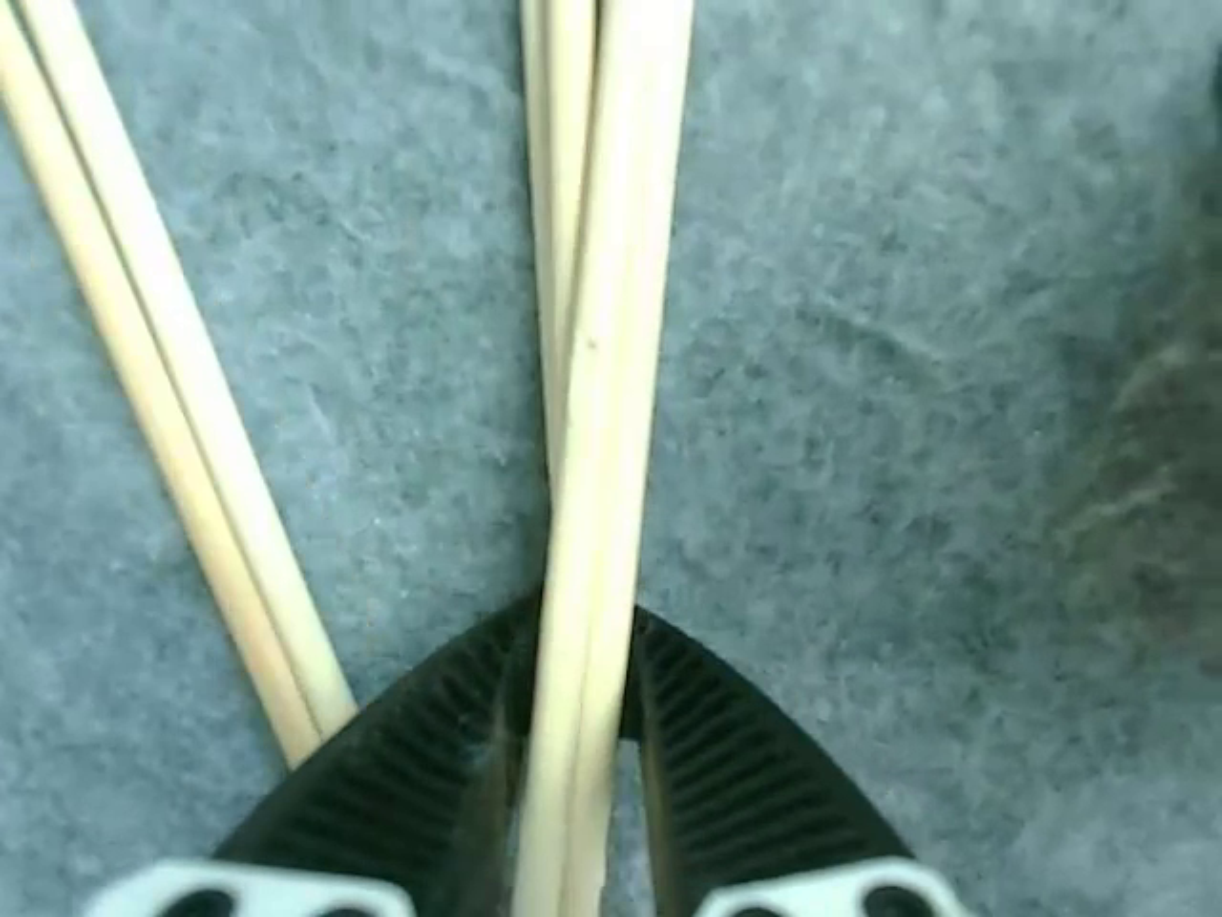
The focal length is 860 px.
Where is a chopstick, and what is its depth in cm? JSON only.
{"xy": [646, 37], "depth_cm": 10.2}
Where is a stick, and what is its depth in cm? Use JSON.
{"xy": [58, 29], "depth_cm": 10.5}
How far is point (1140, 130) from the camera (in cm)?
11.0
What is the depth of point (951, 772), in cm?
12.4
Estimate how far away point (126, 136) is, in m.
0.108
